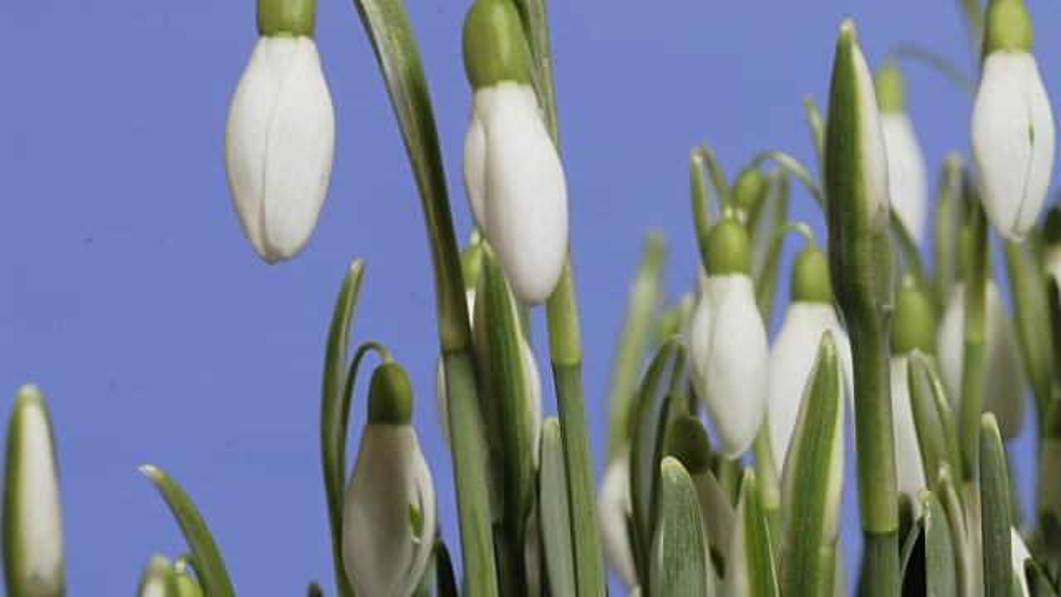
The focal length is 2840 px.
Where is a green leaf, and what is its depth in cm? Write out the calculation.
Position in the image: (506, 397)
Edges: (489, 247), (516, 569)
Size in the image = √((516 - 489)² + (569 - 247)²) = 323 px
True size ≈ 3.1 cm
Distance = focal length · true size / size in the image = 2840 · 3.1 / 323 = 27.3 cm
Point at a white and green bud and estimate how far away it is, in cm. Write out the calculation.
Position in the image: (857, 186)
Edges: (847, 20), (864, 319)
Size in the image = √((864 - 847)² + (319 - 20)²) = 299 px
True size ≈ 2.7 cm
Distance = focal length · true size / size in the image = 2840 · 2.7 / 299 = 25.6 cm
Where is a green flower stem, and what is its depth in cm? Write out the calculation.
Position in the image: (972, 342)
Edges: (968, 478), (978, 203)
Size in the image = √((978 - 968)² + (478 - 203)²) = 275 px
True size ≈ 3.1 cm
Distance = focal length · true size / size in the image = 2840 · 3.1 / 275 = 32.0 cm
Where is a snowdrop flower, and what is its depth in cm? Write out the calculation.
Position in the image: (730, 342)
Edges: (725, 219), (735, 456)
Size in the image = √((735 - 725)² + (456 - 219)²) = 237 px
True size ≈ 2.4 cm
Distance = focal length · true size / size in the image = 2840 · 2.4 / 237 = 28.8 cm
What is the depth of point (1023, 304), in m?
0.35
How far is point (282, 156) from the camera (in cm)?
25.0
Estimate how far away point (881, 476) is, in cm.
26.0
